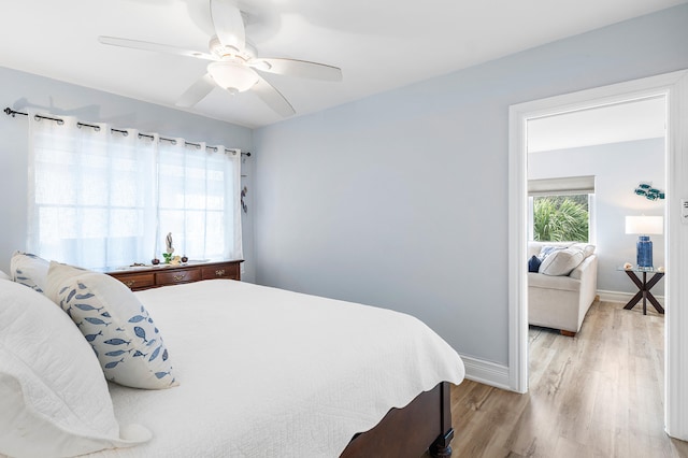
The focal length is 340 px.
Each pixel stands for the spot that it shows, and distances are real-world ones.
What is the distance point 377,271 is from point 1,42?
3248 millimetres

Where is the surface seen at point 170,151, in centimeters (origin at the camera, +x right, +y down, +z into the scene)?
(-180, -81, 354)

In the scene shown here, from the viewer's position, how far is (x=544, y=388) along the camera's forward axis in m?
2.48

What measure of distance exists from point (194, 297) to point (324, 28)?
6.19 feet

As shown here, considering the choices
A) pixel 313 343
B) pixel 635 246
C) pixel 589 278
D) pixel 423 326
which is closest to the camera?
pixel 313 343

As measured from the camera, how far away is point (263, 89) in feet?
6.89

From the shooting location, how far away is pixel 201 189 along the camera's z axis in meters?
3.79

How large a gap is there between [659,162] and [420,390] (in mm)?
5584

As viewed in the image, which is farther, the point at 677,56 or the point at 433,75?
the point at 433,75

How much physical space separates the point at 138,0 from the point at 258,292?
1.82 meters

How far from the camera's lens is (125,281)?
2.85m

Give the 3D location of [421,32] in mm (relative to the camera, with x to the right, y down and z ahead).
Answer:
(501, -1260, 2195)

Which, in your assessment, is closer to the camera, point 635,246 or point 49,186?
point 49,186

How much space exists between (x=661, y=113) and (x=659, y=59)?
2440 mm

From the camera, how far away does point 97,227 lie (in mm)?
3049

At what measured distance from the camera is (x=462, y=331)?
2730 millimetres

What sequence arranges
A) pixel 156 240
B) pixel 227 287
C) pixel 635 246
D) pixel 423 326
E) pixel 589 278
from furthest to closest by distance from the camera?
pixel 635 246 > pixel 589 278 > pixel 156 240 > pixel 227 287 > pixel 423 326

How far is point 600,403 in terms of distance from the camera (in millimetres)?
2262

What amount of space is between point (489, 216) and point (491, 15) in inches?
51.9

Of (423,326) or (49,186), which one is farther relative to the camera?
(49,186)

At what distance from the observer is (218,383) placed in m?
1.08

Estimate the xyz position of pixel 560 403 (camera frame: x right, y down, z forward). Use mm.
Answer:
(1442, 1163, 2275)

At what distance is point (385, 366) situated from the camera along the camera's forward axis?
1.39 metres
